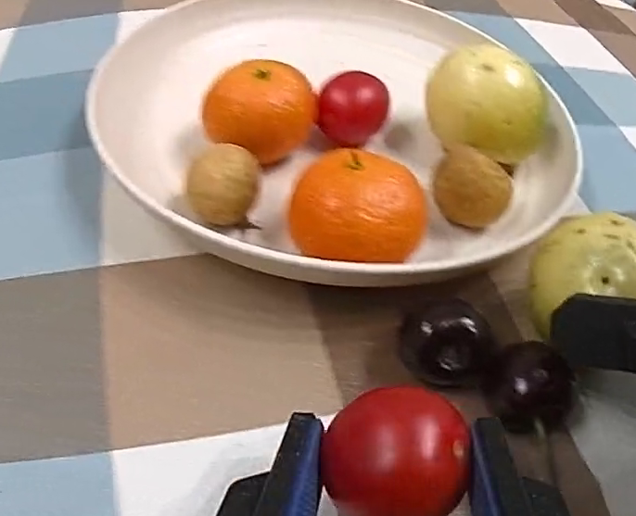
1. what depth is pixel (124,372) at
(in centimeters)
15.6
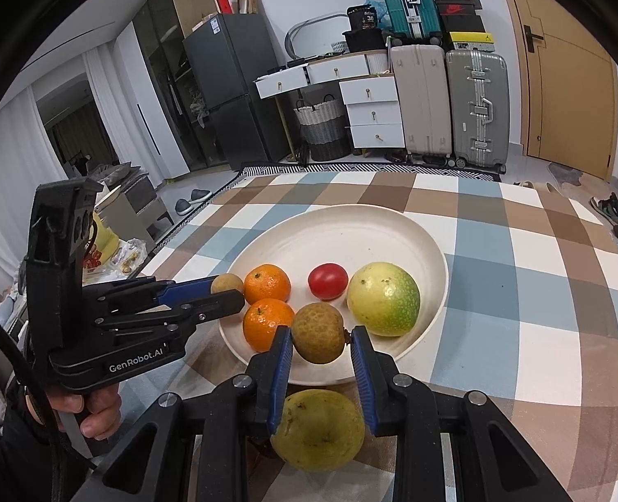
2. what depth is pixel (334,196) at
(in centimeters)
35.4
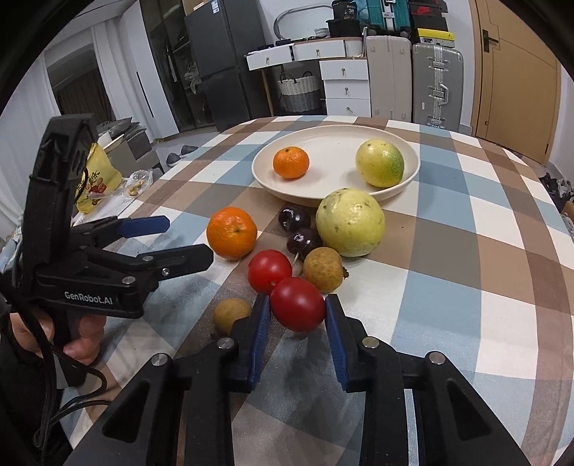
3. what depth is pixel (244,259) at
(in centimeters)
18.7
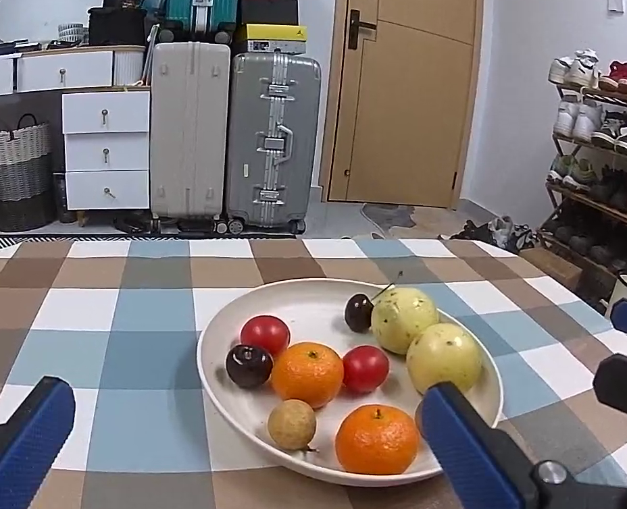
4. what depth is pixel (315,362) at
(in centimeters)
22.6
